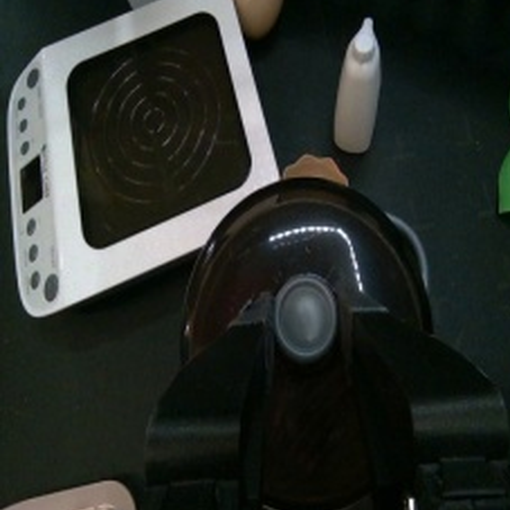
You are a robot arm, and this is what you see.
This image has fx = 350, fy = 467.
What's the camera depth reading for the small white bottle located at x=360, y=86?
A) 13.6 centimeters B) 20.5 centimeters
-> B
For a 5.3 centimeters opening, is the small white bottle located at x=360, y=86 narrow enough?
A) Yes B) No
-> A
